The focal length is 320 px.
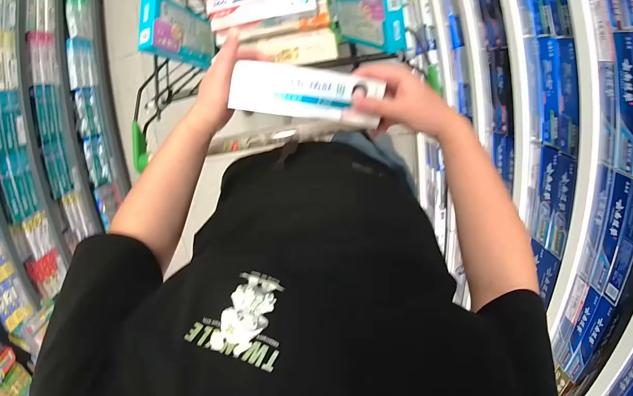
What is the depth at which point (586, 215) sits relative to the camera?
426 mm

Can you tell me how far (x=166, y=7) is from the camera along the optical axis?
0.480 m

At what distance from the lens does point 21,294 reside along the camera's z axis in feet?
2.275

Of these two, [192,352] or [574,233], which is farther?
[574,233]

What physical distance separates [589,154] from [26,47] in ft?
5.729

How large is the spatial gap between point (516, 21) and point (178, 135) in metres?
0.698

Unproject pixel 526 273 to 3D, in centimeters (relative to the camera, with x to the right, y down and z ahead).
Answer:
(25.8, 9.5, 32.0)

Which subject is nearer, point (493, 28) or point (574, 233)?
point (574, 233)

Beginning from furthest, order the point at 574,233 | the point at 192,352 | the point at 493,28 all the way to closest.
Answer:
the point at 493,28 → the point at 574,233 → the point at 192,352

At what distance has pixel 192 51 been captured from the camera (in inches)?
22.73

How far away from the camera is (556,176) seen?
53.5 centimetres

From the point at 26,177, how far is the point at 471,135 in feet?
4.423

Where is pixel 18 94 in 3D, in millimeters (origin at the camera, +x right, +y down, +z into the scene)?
(-1103, -367, 737)

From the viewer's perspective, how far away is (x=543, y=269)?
60.6cm

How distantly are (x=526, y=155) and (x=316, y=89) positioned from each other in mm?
553

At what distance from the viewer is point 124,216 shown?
0.339m

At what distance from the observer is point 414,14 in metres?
1.049

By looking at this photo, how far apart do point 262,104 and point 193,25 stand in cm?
37.2

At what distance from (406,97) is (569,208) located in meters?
0.457

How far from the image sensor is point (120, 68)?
1.333m

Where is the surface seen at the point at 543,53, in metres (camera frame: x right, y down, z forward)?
(0.476, -0.284, 0.482)

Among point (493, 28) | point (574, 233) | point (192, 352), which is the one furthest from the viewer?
point (493, 28)

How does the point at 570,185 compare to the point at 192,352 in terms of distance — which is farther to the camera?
the point at 570,185
